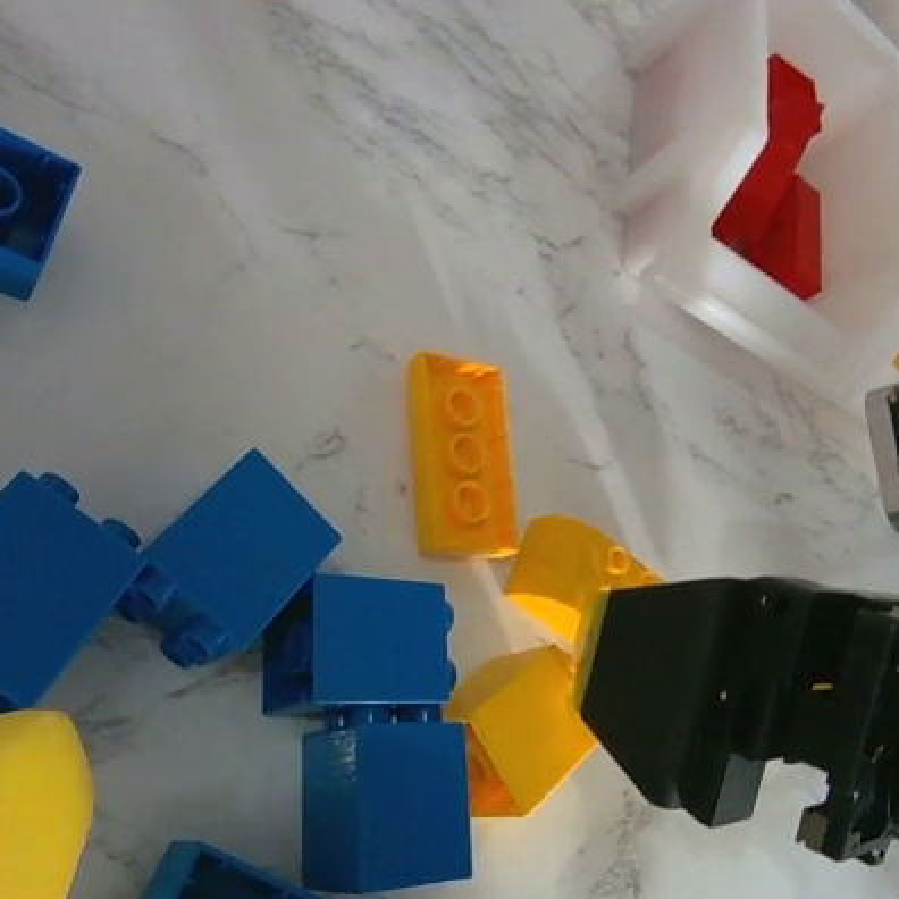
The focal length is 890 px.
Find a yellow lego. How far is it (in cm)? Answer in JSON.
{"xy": [459, 398], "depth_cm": 28.9}
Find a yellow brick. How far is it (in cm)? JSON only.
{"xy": [564, 564], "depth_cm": 28.6}
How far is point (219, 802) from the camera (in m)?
0.218
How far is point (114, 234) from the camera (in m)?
0.242
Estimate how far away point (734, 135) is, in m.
0.328
